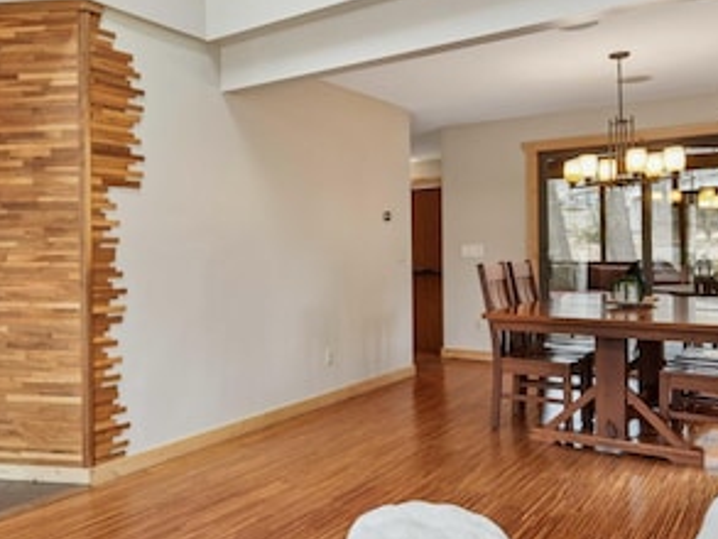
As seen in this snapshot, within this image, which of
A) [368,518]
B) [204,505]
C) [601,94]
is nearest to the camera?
[368,518]

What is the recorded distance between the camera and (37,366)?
345 centimetres

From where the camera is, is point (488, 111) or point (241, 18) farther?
point (488, 111)

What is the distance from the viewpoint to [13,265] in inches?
136

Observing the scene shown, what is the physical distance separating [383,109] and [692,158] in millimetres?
2825

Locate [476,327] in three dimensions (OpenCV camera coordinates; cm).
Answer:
(118, 60, 745)

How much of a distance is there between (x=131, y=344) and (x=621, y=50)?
12.7 feet

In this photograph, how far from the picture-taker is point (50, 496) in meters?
3.26

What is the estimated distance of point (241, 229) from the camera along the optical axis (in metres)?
4.54

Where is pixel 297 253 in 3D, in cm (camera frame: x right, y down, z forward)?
(-49, -12, 511)

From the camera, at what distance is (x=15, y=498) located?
3.20 meters

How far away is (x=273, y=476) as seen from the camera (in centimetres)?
366

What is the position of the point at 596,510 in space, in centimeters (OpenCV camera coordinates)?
(104, 109, 331)

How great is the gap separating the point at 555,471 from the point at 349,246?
2.54 meters

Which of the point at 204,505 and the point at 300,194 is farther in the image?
the point at 300,194

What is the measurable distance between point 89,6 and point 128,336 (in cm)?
180

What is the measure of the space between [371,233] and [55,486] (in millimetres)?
3459

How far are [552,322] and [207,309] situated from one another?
6.79ft

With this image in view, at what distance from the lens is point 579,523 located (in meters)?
3.16

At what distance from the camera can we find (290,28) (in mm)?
4050

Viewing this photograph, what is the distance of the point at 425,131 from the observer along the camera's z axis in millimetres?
7773

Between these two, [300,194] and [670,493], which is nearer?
[670,493]

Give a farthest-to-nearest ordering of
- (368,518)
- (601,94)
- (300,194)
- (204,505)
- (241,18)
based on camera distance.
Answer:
(601,94) → (300,194) → (241,18) → (204,505) → (368,518)
